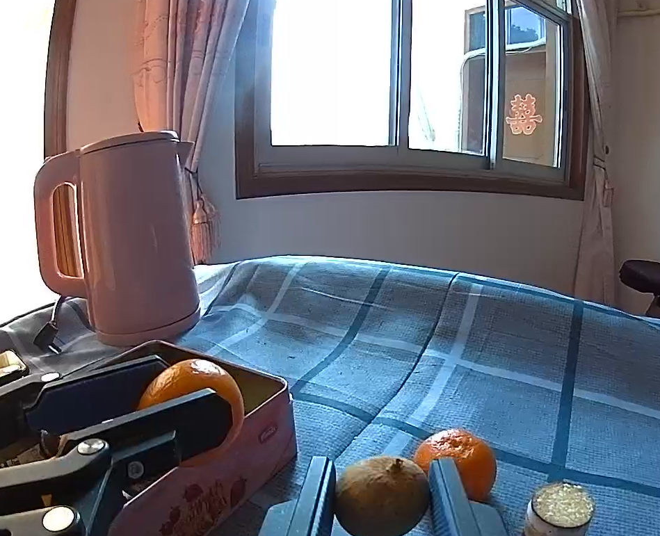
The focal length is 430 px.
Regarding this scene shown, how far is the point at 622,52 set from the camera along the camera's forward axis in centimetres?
189.0

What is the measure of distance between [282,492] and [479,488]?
4.41 inches

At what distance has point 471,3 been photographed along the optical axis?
1.593 meters

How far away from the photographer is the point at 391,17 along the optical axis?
143.1 centimetres

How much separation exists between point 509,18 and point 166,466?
2260 mm

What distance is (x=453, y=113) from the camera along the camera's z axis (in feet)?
5.537

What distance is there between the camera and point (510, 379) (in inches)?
12.76

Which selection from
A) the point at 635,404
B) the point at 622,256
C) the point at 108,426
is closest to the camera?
the point at 108,426

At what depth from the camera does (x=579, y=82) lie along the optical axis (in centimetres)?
189.2

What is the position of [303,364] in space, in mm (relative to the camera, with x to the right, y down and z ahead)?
(-24, 86, 376)

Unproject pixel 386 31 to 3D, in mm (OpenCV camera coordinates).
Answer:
(181, -914, 1441)

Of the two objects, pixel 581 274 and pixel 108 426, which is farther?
pixel 581 274

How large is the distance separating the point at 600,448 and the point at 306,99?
135.6 centimetres

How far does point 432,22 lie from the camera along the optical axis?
1525 millimetres

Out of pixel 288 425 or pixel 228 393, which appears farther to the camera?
pixel 288 425

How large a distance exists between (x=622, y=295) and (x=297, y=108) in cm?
196.9

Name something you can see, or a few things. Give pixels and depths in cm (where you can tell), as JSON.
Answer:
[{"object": "brown round fruit", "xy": [382, 498], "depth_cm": 9.7}, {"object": "small orange", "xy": [462, 459]}, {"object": "small gold-lidded jar", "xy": [558, 517], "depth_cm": 15.2}, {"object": "tin", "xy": [235, 472], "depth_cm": 20.5}]

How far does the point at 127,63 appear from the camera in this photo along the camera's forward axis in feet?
3.238
